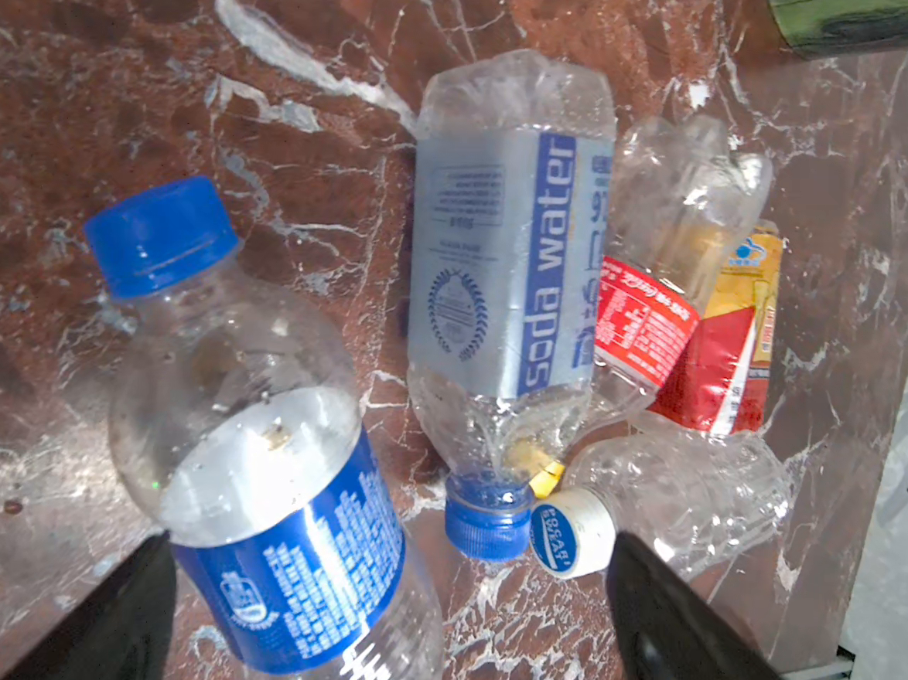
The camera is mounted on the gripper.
How long would the blue-labelled bottle at [513, 131] be if I held it up to a ruler? Answer in inches. Reply in plain English. -> Lengthwise, the blue-labelled bottle at [513, 131] comes in at around 6.4 in.
Teleop here, how wide is the blue-labelled bottle at [513, 131] so I can set the jaws? Answer in inches. Reply in plain English. -> The physical width of the blue-labelled bottle at [513, 131] comes out to 2.5 in.
Work out which of the blue-capped bottle at [240, 450] and the red label at [648, 318] is closer to the camera. Reply in plain English. -> Out of the blue-capped bottle at [240, 450] and the red label at [648, 318], closest to the camera is the blue-capped bottle.
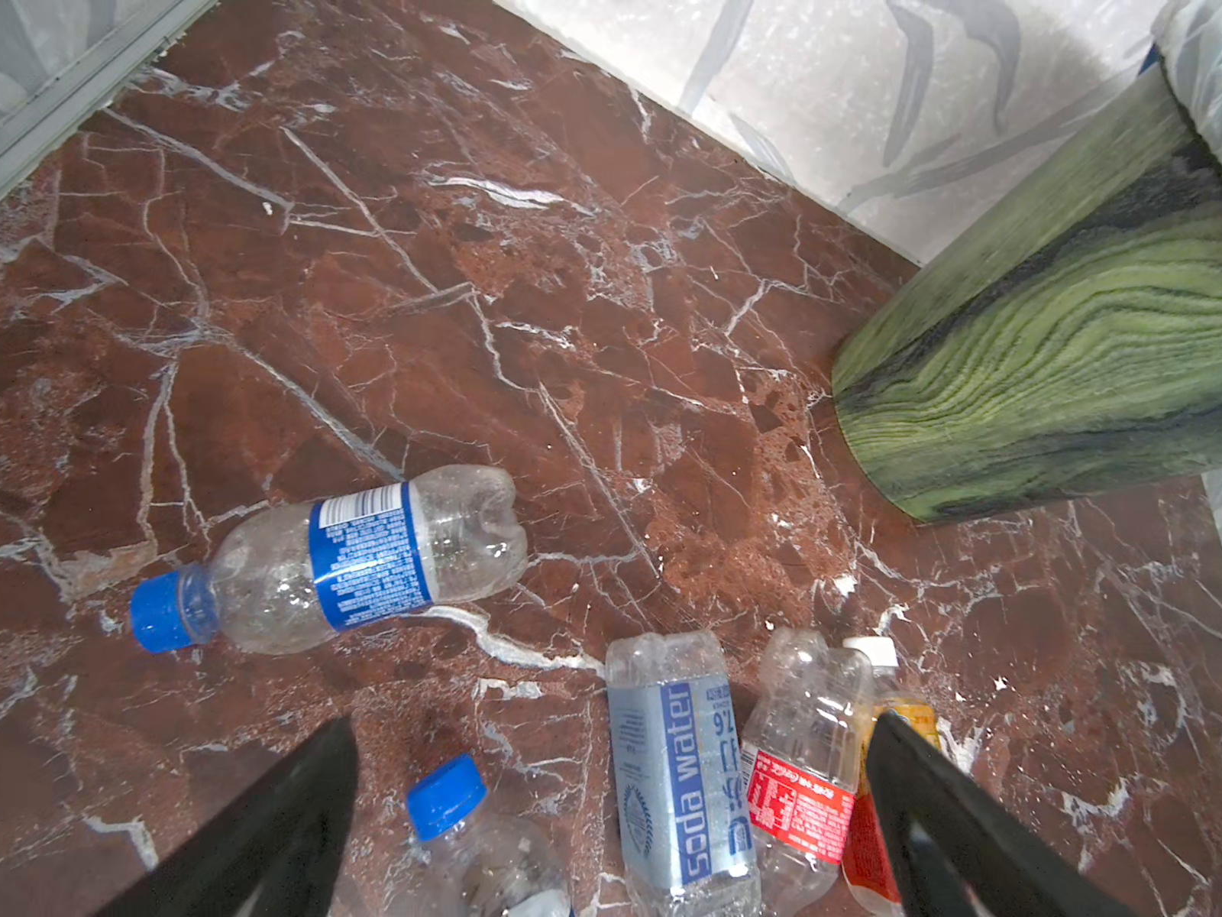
Teleop here, how wide is the blue-capped bottle at [321, 568] so I can set the jaws? Answer in inches. Reply in plain English. -> The physical width of the blue-capped bottle at [321, 568] comes out to 2.1 in.
Work out which of the blue-capped bottle at [321, 568] and the red label at [800, 807] is closer to the camera. Reply in plain English. -> Out of the blue-capped bottle at [321, 568] and the red label at [800, 807], closest to the camera is the blue-capped bottle.
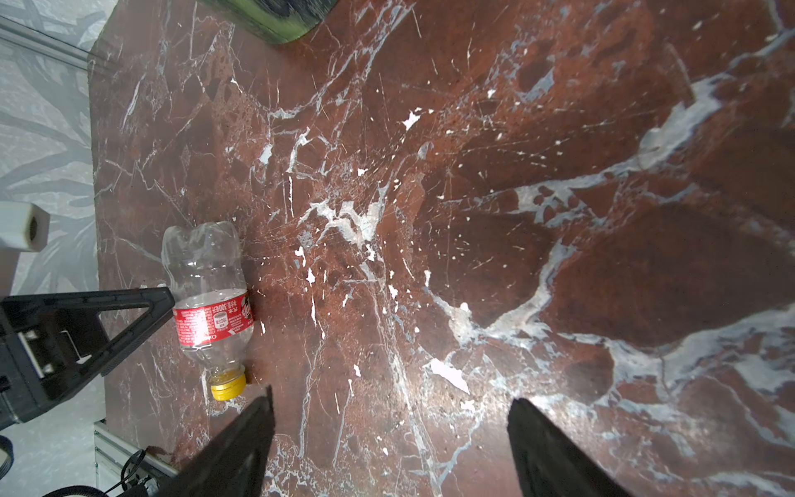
Teleop here, how wide is the red label at [205, 325] so I can set the jaws? Answer in inches. Reply in plain English. -> The physical width of the red label at [205, 325] comes out to 1.2 in.
